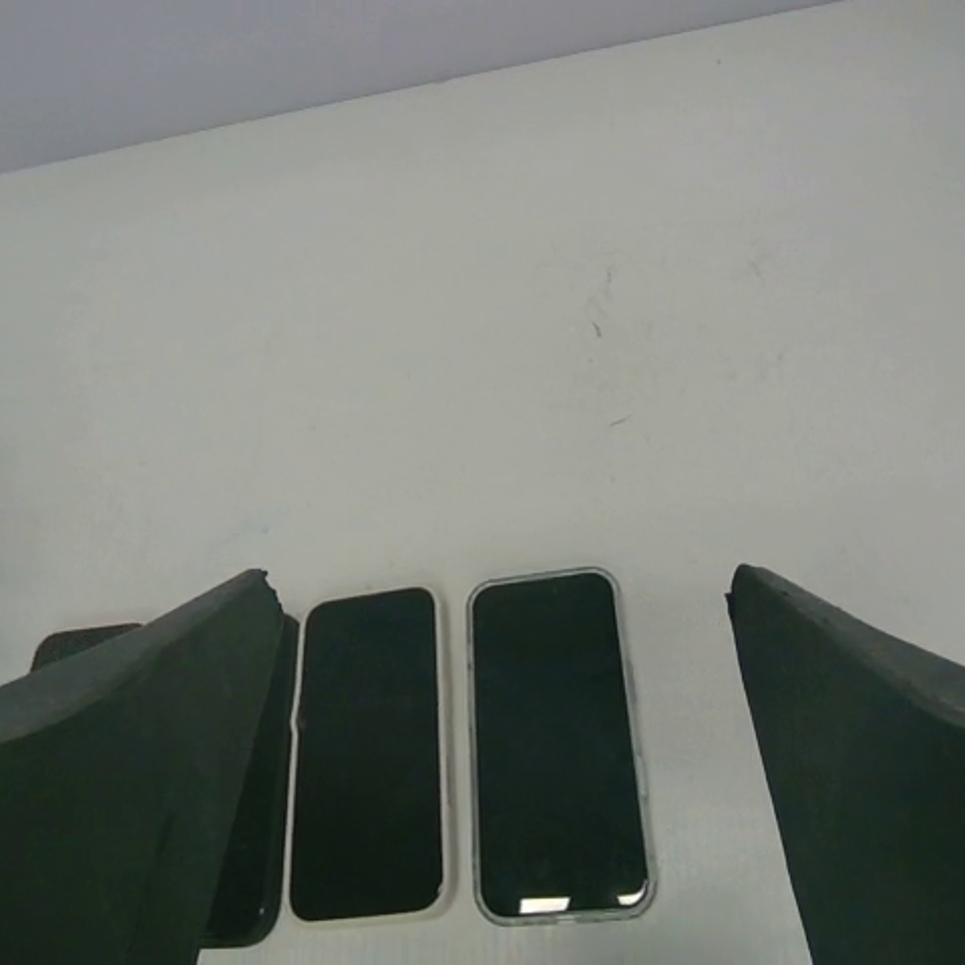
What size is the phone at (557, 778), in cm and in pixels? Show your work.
Real size ≈ 14.7 cm
Opposite edges: (544, 575), (566, 918)
Size in pixels = √((566 − 544)² + (918 − 575)²) = 344 px
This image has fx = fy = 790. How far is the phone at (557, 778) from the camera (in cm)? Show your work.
Distance from the camera = focal length × real size ÷ size in pixels = 790 × 14.7 ÷ 344 = 33.8 cm
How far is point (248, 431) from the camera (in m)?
0.483
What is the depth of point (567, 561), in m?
0.393
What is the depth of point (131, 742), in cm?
9.2
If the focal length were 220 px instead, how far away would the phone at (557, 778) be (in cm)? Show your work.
Distance from the camera = focal length × real size ÷ size in pixels = 220 × 14.7 ÷ 344 = 9.4 cm
